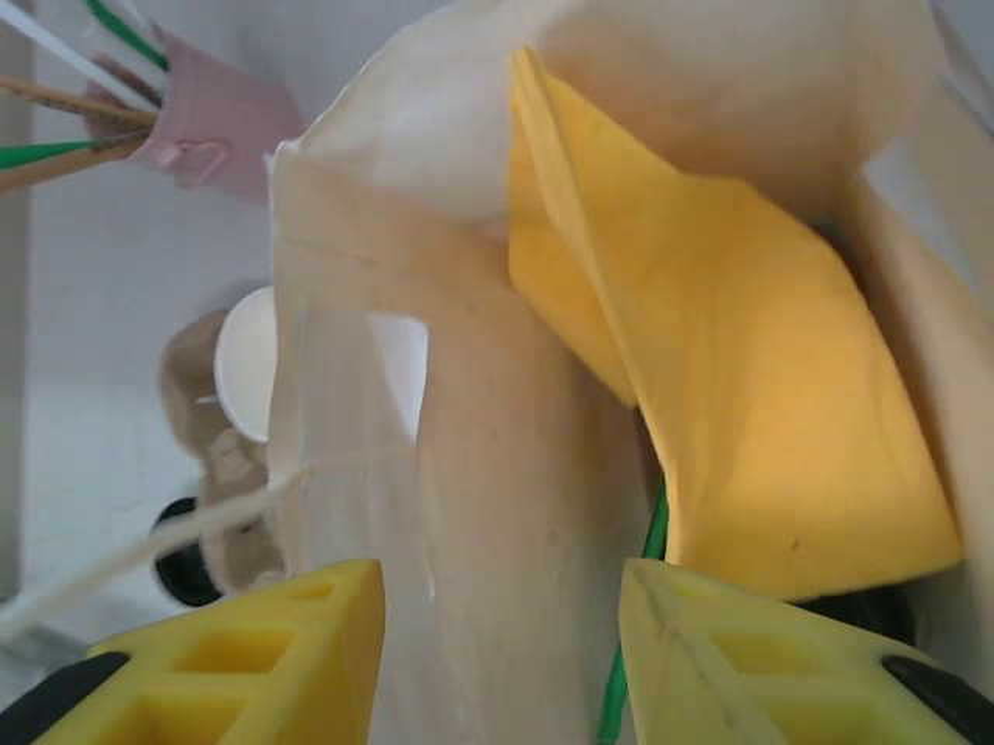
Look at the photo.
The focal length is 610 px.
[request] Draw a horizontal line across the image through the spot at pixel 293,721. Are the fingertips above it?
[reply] Yes
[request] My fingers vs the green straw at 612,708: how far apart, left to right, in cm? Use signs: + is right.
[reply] 4.1
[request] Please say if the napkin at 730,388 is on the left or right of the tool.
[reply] right
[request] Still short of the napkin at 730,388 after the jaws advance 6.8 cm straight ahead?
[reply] Yes
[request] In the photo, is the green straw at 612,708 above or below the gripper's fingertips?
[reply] Below
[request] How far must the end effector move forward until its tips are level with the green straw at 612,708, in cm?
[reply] 7.4
